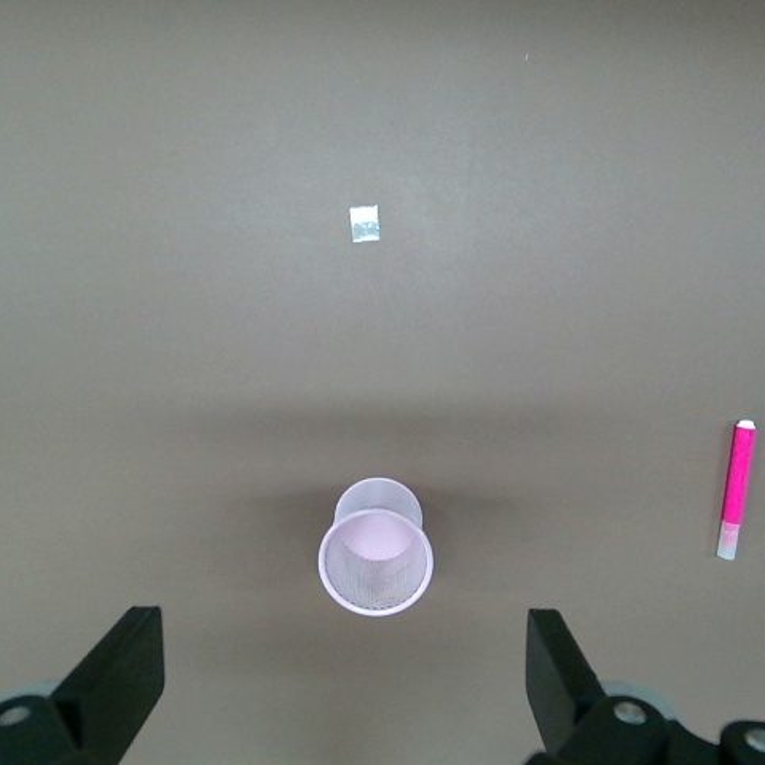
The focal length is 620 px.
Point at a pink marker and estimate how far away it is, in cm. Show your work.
Location: (740, 462)
Endpoints: (726, 558), (746, 420)
Span in the image = √((746 - 726)² + (558 - 420)²) = 139 px
Actual span ≈ 13.5 cm
Distance = focal length × actual span / span in the image = 620 × 13.5 / 139 = 60.2 cm
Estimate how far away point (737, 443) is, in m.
0.559
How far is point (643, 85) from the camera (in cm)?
50.7
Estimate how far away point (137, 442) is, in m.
0.568
